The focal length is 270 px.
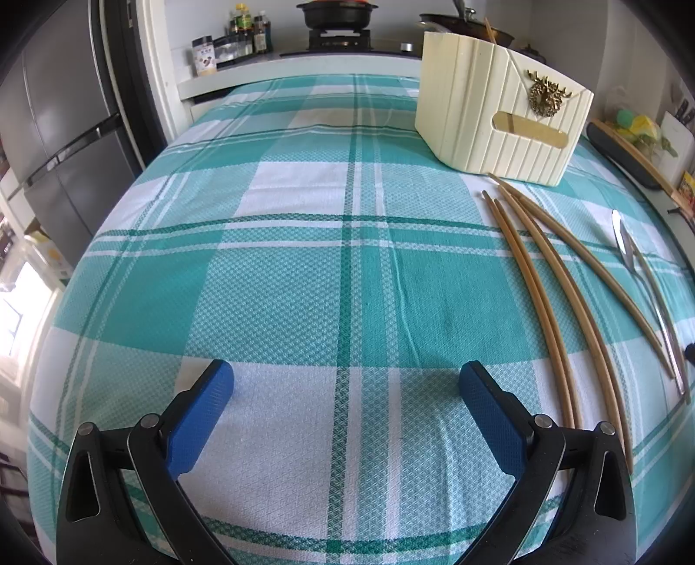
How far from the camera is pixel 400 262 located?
14.8 cm

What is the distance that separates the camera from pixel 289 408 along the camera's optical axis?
0.333 feet

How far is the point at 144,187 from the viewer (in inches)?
8.31

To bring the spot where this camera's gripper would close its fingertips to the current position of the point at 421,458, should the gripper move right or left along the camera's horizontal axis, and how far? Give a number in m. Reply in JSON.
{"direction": "right", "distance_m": 0.031}

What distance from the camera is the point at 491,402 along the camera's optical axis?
77mm

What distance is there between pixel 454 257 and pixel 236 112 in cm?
39.8

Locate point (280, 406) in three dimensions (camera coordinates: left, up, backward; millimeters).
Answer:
(27, -49, -102)

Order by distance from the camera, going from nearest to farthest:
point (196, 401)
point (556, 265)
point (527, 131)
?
1. point (196, 401)
2. point (556, 265)
3. point (527, 131)

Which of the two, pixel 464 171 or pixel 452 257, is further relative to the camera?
pixel 464 171

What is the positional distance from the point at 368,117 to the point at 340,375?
311mm

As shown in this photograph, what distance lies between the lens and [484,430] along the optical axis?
3.12 inches

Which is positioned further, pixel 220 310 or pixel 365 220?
pixel 365 220

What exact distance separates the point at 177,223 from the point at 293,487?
189mm

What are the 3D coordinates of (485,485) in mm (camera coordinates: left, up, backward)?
(-59, -83, -78)

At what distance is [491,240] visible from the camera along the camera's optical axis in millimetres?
160

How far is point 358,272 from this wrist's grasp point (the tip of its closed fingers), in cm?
4.5

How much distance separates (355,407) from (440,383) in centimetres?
3.9

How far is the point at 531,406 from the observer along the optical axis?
97 millimetres

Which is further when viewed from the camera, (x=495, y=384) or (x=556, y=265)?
(x=556, y=265)

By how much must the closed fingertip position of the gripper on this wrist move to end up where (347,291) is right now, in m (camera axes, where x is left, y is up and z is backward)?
(-0.001, 0.033, -0.005)

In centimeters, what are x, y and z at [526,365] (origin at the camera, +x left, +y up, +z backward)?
(-9.2, -4.0, -11.0)

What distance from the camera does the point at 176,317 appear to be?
12.6 cm

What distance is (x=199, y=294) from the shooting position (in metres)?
0.135

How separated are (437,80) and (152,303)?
0.288 m

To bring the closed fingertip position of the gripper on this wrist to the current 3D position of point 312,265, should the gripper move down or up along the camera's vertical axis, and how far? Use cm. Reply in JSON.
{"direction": "up", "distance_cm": 4.7}

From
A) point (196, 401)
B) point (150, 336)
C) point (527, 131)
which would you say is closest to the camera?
point (196, 401)

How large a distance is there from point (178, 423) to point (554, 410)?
0.529 feet
